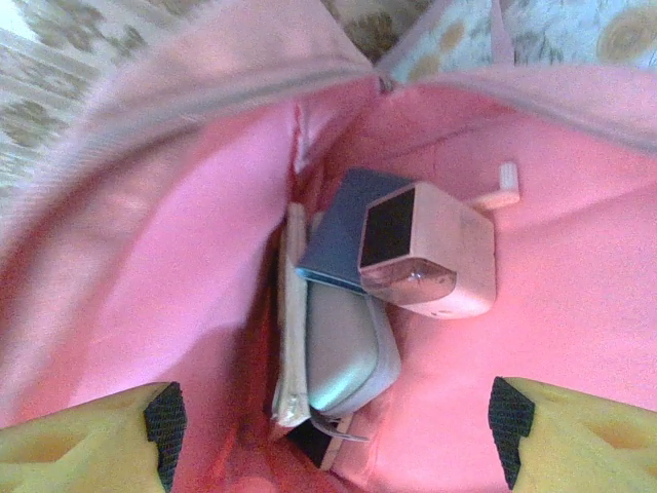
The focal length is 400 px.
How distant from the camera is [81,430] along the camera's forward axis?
0.07 m

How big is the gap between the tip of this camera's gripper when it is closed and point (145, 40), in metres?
0.43

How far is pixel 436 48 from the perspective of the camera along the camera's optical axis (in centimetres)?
39.6

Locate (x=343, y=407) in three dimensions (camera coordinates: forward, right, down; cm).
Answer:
(27.7, 0.8, 11.2)

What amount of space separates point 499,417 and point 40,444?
0.09 meters

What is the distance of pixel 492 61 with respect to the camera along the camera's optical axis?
13.46 inches

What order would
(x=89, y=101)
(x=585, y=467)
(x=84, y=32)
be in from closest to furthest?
(x=585, y=467) → (x=84, y=32) → (x=89, y=101)

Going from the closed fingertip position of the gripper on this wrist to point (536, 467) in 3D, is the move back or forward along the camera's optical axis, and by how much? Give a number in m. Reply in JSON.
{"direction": "back", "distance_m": 0.019}

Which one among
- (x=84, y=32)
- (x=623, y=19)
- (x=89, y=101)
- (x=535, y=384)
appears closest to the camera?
(x=535, y=384)

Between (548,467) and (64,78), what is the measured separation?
0.51 meters

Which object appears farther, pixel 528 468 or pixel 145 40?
pixel 145 40

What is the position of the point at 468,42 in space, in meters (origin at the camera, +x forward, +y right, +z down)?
(0.366, 0.126, -0.187)

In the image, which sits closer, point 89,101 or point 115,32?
point 115,32

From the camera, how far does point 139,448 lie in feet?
0.24

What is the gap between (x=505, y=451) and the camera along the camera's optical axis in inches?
3.44

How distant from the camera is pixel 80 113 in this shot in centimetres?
44.5

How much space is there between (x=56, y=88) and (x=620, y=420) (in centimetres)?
52.6

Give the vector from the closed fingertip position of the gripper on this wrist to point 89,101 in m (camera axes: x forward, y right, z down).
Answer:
(0.344, -0.268, -0.196)

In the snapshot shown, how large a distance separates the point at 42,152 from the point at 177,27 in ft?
0.77

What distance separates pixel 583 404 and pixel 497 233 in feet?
0.73

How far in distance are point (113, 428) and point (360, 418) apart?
0.27 metres

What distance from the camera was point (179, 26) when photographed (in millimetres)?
394

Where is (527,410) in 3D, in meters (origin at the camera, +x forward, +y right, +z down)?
(0.078, 0.038, 0.032)

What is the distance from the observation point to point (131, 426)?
0.07 m

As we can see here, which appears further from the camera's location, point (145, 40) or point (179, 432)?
point (145, 40)

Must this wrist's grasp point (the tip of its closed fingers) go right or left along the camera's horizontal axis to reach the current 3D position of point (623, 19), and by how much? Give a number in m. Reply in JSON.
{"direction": "right", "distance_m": 0.196}

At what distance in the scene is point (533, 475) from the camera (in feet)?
0.25
